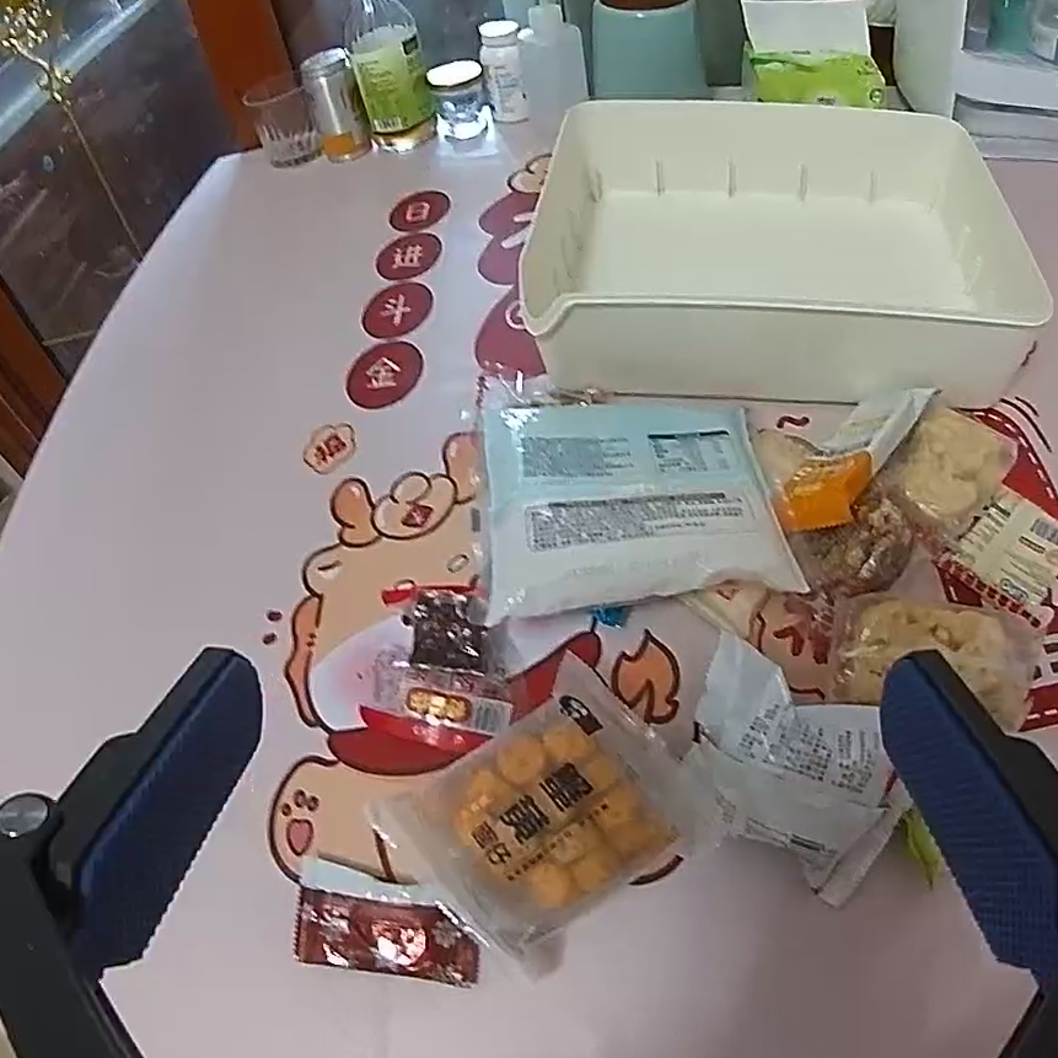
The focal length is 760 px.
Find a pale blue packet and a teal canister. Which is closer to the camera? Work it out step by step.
Pale blue packet: pixel (624, 501), depth ≈ 35.6 cm
Teal canister: pixel (646, 36), depth ≈ 60.8 cm
Depths: 35.6 < 60.8
Answer: pale blue packet
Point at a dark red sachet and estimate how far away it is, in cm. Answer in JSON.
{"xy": [385, 938], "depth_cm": 27.1}
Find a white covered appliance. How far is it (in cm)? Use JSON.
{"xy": [1022, 5], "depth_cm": 48.9}
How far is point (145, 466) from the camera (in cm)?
48.2
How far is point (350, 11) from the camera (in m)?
0.61
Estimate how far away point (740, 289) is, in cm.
51.5
